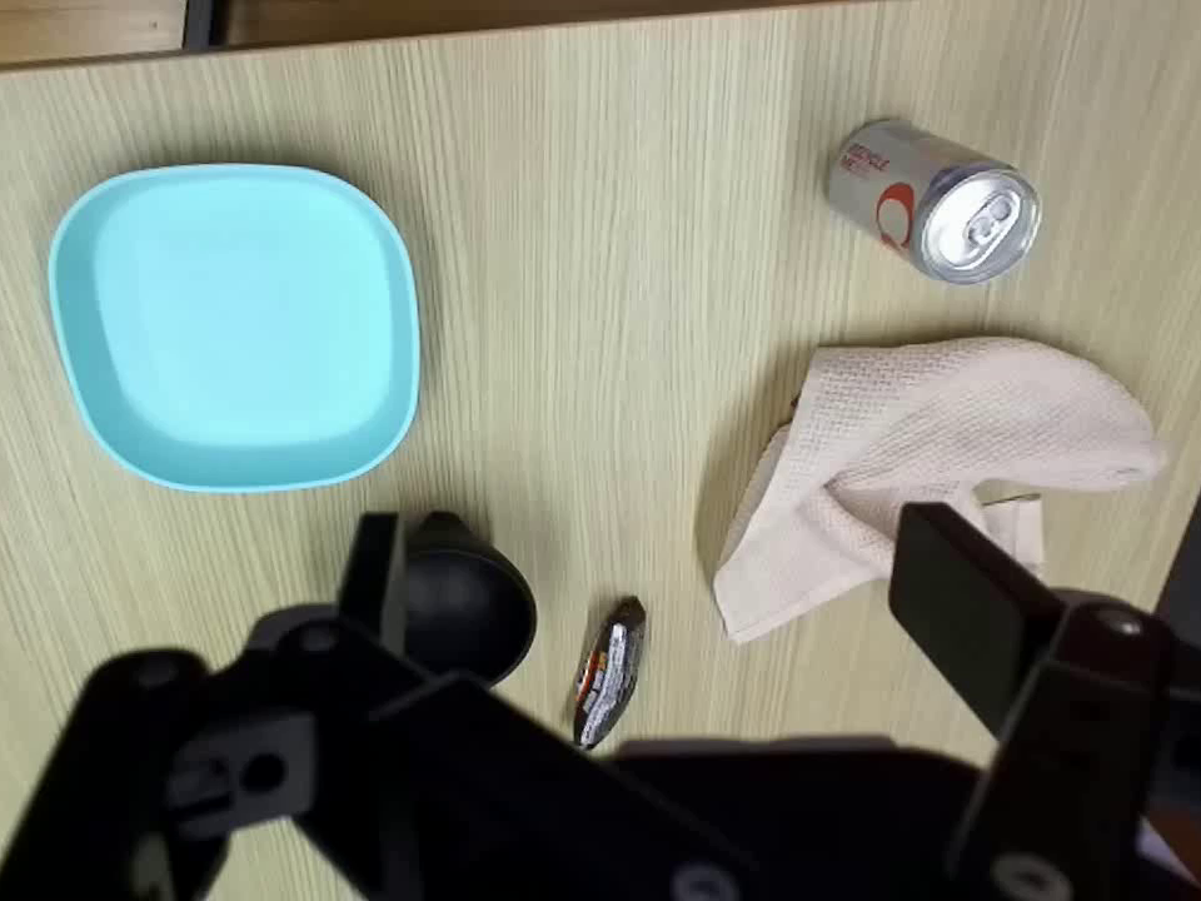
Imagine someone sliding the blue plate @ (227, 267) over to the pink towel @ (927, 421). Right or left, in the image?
right
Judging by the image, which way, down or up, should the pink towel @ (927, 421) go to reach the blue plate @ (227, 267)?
up
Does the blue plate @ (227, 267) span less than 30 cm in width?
Yes.
